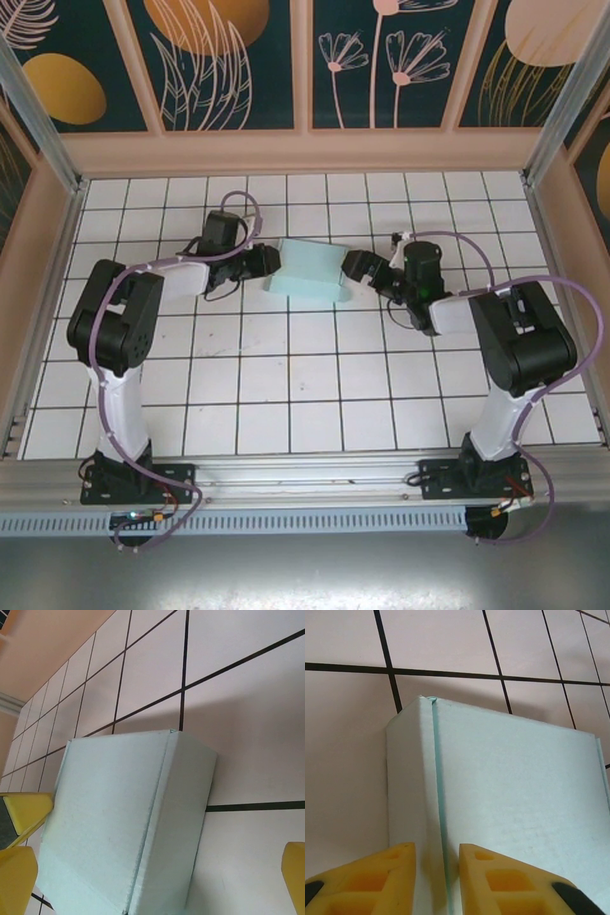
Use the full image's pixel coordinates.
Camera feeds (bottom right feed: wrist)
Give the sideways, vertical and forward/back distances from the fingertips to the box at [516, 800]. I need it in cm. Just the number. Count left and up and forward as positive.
[-3.9, +0.1, +3.4]

